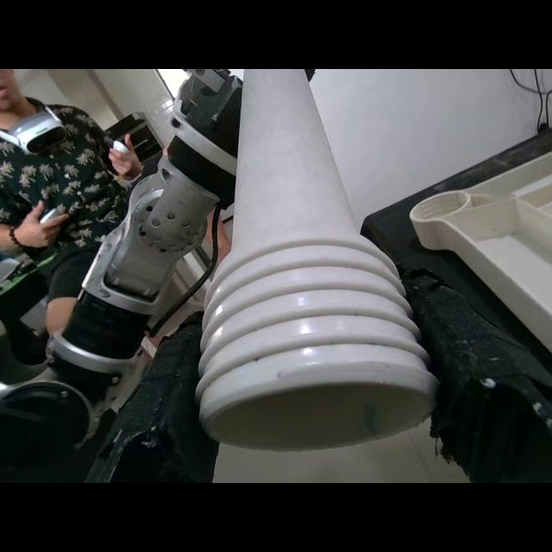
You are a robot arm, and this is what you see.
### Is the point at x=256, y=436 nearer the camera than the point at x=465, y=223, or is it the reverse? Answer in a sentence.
Weighing the point at x=256, y=436 against the point at x=465, y=223 for camera distance, the nearer is the point at x=256, y=436.

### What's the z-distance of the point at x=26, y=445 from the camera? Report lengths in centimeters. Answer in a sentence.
In this image, the depth of the point at x=26, y=445 is roughly 23.7 centimetres.

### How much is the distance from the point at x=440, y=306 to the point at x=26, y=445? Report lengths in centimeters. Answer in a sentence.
The segment joining the point at x=440, y=306 and the point at x=26, y=445 has a length of 28.4 centimetres.

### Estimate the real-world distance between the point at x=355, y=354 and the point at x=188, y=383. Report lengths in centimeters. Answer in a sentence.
The Euclidean distance from the point at x=355, y=354 to the point at x=188, y=383 measures 3.4 centimetres.

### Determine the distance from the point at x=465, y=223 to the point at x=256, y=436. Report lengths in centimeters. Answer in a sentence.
Measured in 3D, the distance from the point at x=465, y=223 to the point at x=256, y=436 is 39.6 centimetres.

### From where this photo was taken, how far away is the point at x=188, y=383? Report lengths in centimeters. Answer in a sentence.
The range from the camera to the point at x=188, y=383 is 6.9 centimetres.

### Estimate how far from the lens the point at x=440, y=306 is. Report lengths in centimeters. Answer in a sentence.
The point at x=440, y=306 appears at a camera distance of 7.2 centimetres.

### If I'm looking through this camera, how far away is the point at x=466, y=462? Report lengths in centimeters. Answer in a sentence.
From the lens, the point at x=466, y=462 is about 6.5 centimetres away.

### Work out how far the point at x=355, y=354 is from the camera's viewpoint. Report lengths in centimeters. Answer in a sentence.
The camera depth at the point at x=355, y=354 is 5.7 centimetres.

